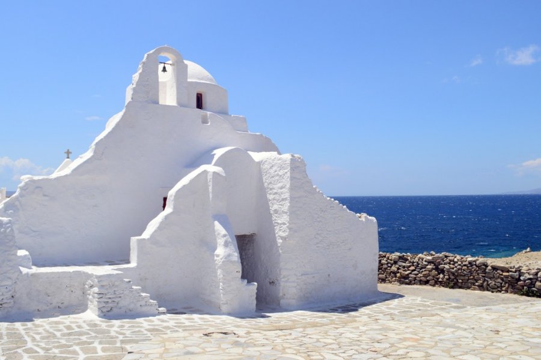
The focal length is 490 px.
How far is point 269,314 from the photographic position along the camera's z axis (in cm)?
1085

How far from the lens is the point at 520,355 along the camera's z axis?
716 cm

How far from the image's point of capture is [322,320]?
34.7 feet

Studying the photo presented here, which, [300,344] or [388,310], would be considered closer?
[300,344]

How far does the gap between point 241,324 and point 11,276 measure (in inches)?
170

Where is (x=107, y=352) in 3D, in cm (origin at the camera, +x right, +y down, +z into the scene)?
(-237, 251, 716)

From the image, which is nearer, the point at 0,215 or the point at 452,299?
the point at 0,215

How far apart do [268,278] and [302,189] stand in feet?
7.78

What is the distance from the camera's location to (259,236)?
12773 millimetres

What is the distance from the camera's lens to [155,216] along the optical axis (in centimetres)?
1238

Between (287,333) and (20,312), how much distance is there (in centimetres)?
495

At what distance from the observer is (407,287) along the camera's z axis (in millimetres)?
15672

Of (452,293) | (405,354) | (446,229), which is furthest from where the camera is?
(446,229)

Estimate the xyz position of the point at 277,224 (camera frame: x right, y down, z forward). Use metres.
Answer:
(0.17, 1.09, 12.18)

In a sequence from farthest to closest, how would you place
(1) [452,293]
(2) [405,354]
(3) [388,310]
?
(1) [452,293]
(3) [388,310]
(2) [405,354]

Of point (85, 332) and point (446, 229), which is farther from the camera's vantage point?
point (446, 229)

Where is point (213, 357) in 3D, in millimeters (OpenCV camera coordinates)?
(-818, 2531, 7012)

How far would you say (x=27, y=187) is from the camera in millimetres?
10539

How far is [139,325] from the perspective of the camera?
884 cm

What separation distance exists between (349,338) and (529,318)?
4066mm

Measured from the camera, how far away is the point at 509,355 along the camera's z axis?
716cm

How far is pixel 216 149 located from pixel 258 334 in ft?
18.9

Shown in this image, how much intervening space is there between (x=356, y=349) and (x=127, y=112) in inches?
303
